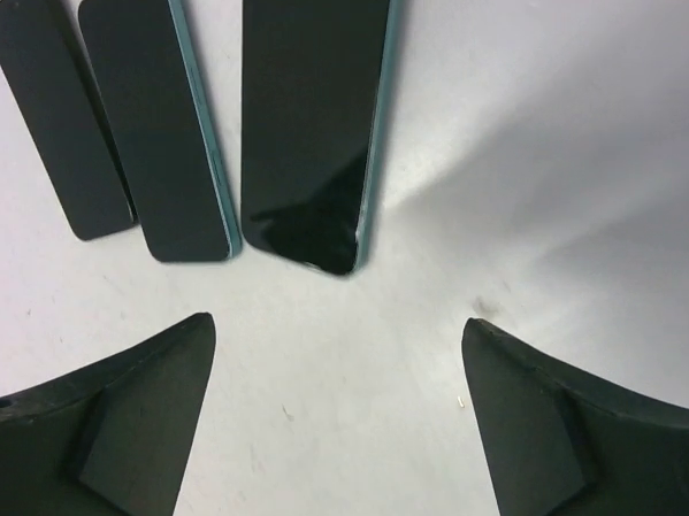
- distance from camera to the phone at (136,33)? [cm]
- 22.2 cm
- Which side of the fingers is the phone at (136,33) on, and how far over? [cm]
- 10.2 cm left
